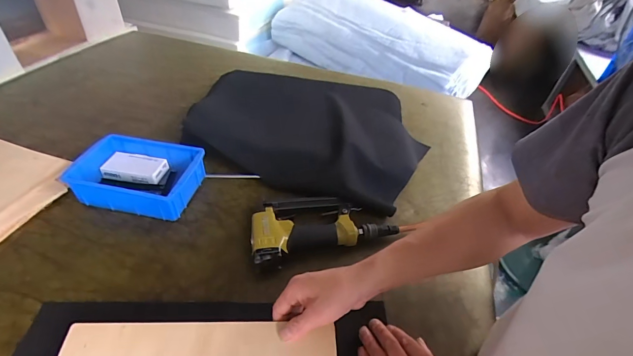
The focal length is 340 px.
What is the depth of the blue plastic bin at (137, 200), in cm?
60.0
